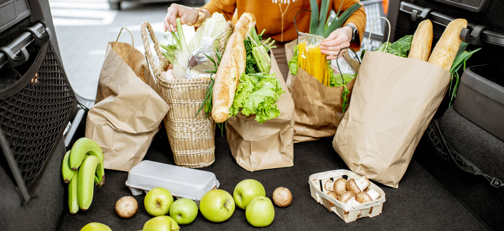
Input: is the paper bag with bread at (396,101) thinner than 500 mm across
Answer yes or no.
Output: yes
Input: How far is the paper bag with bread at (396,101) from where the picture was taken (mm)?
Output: Its depth is about 976 mm.
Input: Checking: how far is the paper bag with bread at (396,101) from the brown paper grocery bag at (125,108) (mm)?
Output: Close to 690 mm.
